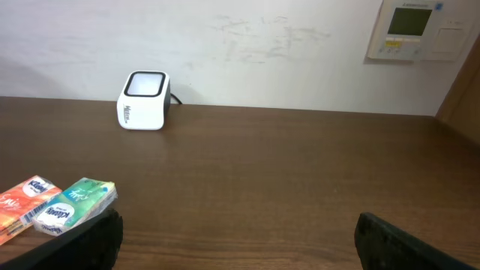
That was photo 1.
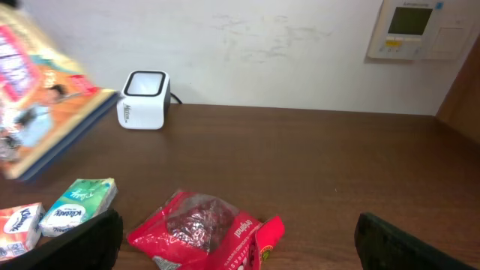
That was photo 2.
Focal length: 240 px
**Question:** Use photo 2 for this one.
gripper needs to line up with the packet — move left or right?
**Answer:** left

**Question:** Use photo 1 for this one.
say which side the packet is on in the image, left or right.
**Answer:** left

